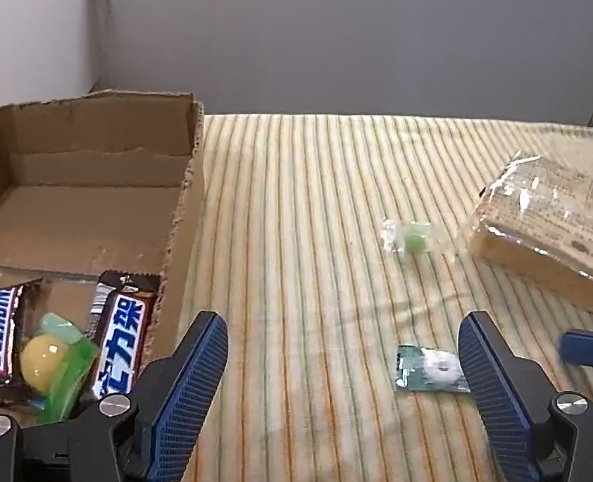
What's the camera depth reading for pixel <49, 186> in mm? Leave out the unit.
Answer:
264
Report the depth value at pixel <94, 292>. I need it in mm. Leave out the unit.
Answer:
206
Out of pixel <494, 108> and pixel <384, 15>, which one is the farther away?
Answer:
pixel <494, 108>
